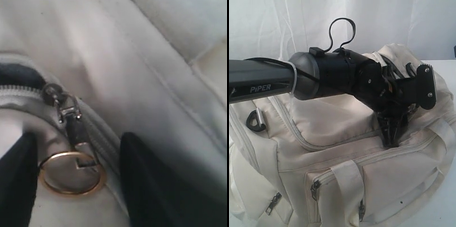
What translation of the gripper, in its own frame, lands the fingertips on the zip slider at (55, 97)? Tell me briefly.
That's 0.9 centimetres to the left, 2.5 centimetres up and 0.2 centimetres forward.
